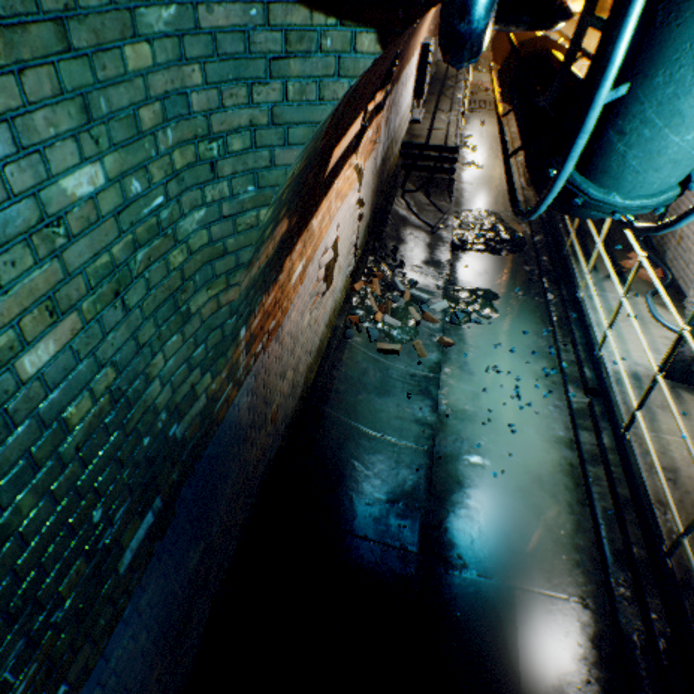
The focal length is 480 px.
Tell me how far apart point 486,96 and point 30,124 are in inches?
887

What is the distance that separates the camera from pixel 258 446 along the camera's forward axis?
3.72 meters

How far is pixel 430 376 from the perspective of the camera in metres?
6.46

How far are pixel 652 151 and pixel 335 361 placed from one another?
4.80 meters

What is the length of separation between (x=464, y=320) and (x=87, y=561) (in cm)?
658

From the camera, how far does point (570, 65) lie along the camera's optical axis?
1.74m

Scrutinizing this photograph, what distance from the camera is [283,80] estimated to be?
1.91 m

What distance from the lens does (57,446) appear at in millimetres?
1505

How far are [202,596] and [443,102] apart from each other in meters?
15.5

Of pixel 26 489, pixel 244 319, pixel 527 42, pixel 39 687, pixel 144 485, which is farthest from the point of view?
pixel 527 42

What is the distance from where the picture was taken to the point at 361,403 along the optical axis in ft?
19.1

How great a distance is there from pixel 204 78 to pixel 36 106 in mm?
745

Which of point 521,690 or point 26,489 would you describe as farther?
point 521,690

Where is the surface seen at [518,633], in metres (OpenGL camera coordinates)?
(1.45, -2.42, -4.28)

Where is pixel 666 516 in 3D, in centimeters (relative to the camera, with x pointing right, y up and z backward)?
(260, -137, -407)

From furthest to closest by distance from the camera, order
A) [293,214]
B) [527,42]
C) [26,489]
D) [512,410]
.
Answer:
1. [512,410]
2. [527,42]
3. [293,214]
4. [26,489]

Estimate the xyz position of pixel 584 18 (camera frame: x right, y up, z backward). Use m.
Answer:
(0.81, 1.13, -1.58)

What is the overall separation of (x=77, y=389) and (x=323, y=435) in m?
3.82

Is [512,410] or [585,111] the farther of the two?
[512,410]

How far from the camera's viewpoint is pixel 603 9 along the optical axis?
3886 millimetres

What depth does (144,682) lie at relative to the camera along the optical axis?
8.08 feet

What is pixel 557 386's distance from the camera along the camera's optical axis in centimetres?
661

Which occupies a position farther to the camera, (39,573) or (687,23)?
(39,573)
